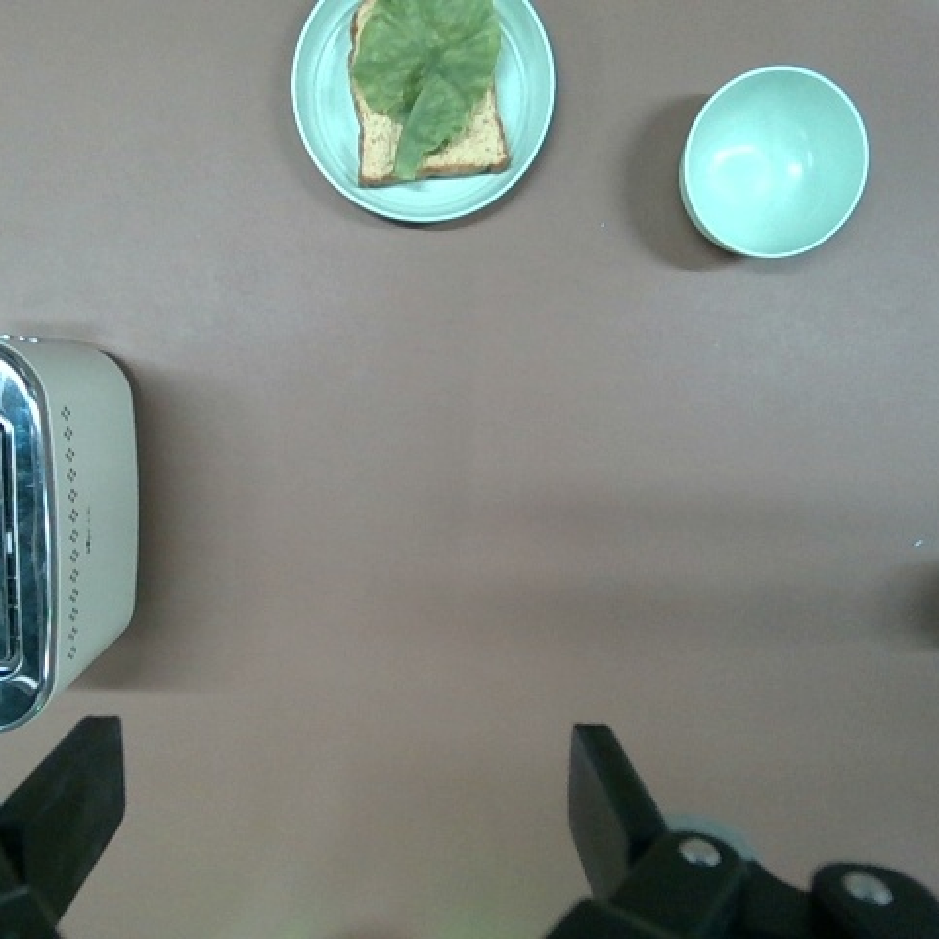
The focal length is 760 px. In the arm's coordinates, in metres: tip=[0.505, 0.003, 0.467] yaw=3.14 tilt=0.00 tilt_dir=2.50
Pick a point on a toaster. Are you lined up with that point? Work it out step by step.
Toaster: pixel (8, 431)
Spot straight below the gripper: (382, 502)
Error right in the picture ≈ -0.217 m
Error up in the picture ≈ 0.069 m
Picture right, in the arm's axes = (cos(yaw), sin(yaw)) = (cos(3.14), sin(3.14)) = (-1.000, 0.002)
Picture up, in the arm's axes = (-sin(yaw), cos(yaw)) = (-0.002, -1.000)
Move = error right × picture right + error up × picture up = -0.217 × (-1.000, 0.002) + 0.069 × (-0.002, -1.000) = (0.217, -0.069) m
Target = tip + move = (0.505, 0.003) + (0.217, -0.069) = (0.722, -0.066) m
Length of the move = √(0.217² + (-0.069)²) = 0.228 m
Lined up (within 0.02 m)? 0.228 ≥ 0.02, so no
